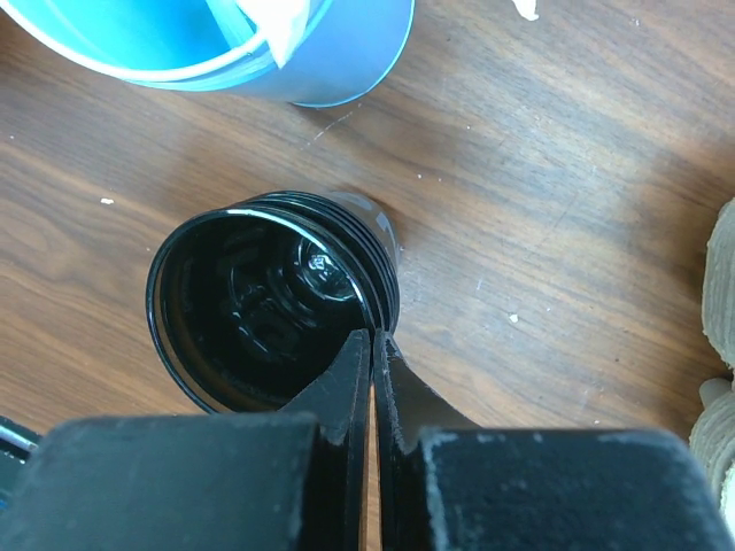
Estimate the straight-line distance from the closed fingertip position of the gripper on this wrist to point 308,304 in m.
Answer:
0.079

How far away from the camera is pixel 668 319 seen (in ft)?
0.875

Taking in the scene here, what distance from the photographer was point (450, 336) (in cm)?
29.2

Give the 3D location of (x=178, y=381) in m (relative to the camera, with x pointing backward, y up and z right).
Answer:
(-0.174, -0.038, -0.077)

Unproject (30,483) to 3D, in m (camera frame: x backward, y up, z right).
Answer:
(-0.031, -0.014, -0.024)

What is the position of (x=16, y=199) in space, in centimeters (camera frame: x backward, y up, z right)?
(-30.9, 5.8, -25.0)

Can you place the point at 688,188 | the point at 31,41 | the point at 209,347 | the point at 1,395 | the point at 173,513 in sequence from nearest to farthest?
the point at 173,513, the point at 209,347, the point at 688,188, the point at 31,41, the point at 1,395

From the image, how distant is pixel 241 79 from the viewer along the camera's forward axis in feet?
0.412

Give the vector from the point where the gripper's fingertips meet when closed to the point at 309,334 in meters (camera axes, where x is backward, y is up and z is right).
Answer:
(-0.065, -0.007, -0.030)

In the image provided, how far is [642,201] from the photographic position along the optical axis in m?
0.248

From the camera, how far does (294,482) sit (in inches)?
1.29

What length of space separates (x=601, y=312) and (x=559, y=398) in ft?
0.211

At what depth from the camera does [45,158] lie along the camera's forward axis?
0.296m

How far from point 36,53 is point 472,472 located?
0.359m

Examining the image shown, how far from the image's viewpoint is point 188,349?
0.599 ft

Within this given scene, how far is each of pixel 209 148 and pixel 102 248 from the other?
11.1 centimetres

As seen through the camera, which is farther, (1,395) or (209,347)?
(1,395)

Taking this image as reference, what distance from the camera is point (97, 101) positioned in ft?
0.911

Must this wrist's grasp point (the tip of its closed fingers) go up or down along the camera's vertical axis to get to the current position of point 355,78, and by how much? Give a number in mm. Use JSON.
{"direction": "up", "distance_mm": 113}

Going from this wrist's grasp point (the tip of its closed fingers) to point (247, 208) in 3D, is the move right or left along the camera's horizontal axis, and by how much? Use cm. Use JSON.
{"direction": "left", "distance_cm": 4.3}

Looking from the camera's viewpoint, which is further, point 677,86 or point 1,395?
point 1,395

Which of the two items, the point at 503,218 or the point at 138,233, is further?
the point at 138,233

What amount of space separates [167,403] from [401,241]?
0.225m

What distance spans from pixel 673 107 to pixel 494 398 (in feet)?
0.649

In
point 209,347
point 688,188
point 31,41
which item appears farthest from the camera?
point 31,41

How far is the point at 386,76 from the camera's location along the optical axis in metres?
0.247

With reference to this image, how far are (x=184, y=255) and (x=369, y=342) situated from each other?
0.087 metres
